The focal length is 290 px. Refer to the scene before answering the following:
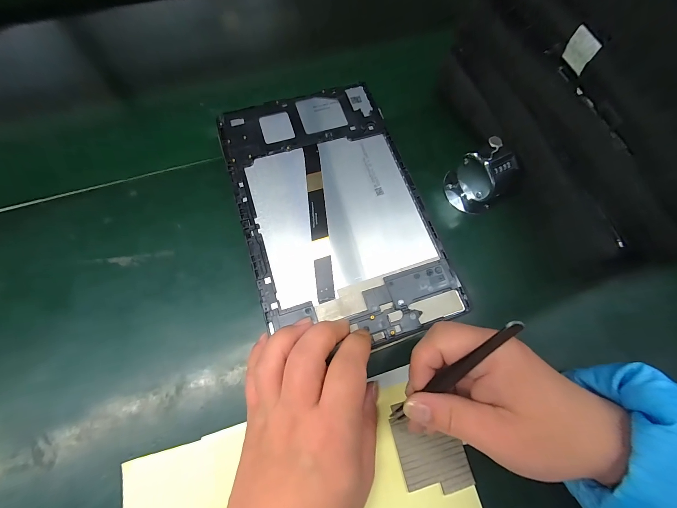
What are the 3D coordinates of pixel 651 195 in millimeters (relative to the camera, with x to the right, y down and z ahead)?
(184, -34, 171)

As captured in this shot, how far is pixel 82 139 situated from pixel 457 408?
1163 mm

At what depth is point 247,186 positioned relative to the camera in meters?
0.250

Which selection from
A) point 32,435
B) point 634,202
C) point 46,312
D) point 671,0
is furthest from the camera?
point 46,312

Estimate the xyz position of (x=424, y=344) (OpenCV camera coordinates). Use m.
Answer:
(0.054, 0.057, 0.181)

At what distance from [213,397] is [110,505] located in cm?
8.5

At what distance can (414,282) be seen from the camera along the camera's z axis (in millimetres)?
225

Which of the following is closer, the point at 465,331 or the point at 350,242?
the point at 465,331

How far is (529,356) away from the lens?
166mm

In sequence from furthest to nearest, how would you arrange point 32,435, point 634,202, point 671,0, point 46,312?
point 46,312
point 32,435
point 634,202
point 671,0

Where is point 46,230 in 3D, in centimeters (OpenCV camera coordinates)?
(-25.8, -2.1, 25.6)

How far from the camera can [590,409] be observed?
0.548 feet

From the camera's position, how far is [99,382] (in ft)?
0.711

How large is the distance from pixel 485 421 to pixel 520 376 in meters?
0.032

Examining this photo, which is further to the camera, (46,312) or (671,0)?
(46,312)

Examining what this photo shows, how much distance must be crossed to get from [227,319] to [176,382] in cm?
5.7

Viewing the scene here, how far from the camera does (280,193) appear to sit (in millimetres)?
250

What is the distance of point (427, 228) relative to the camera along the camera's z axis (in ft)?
0.801

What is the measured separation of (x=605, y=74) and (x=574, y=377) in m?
0.197

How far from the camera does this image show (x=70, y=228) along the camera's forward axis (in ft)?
0.845

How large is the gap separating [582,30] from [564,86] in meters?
0.030

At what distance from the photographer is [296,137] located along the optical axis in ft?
0.876

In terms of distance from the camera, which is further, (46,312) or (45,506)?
(46,312)
